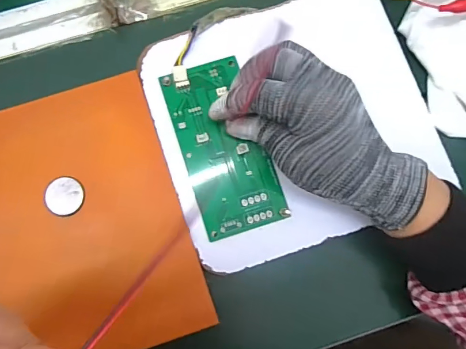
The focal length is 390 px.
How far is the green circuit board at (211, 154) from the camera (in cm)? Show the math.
Endpoints: (197, 65), (251, 230)
Physical size ≈ 13.4 cm
Apparent size = √((251 - 197)² + (230 - 65)²) = 174 px
Distance from the camera = focal length · physical size / apparent size = 390 · 13.4 / 174 = 30.0 cm
